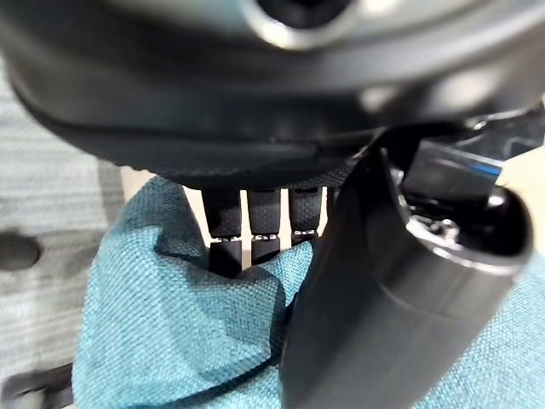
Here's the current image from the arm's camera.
Input: Estimate the true distance between the point at x=63, y=354 and the point at x=441, y=370. Measure in centimeters.
Output: 75.5
Input: Kindly provide the distance between the point at x=87, y=51 and the point at x=440, y=175. Measure in centimeters.
Output: 7.2
Input: Please determine how far apart the point at x=184, y=360 and the point at x=88, y=244 are. Measure in centimeters.
Output: 63.2
Input: What's the camera depth reading for the point at x=364, y=340? Measure in centimeters.
Output: 6.0
Input: In this image, which is closer: the point at x=184, y=360 or the point at x=63, y=354?
Output: point at x=184, y=360
